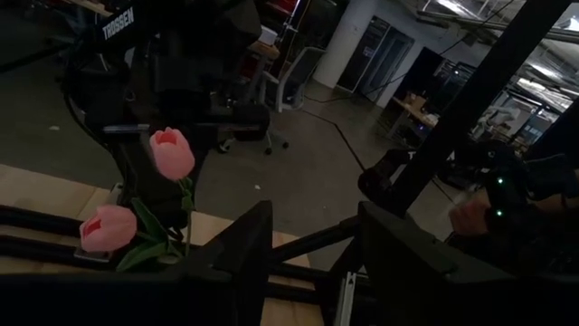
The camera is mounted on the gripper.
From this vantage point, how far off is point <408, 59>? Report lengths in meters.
5.460 m.
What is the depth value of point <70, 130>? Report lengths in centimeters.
204.5 cm.
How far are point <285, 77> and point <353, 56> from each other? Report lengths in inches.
143.4 in.
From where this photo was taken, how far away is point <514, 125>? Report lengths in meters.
4.663 m.
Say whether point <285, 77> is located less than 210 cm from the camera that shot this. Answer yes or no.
No.
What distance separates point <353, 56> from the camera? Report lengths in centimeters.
582.5 cm.
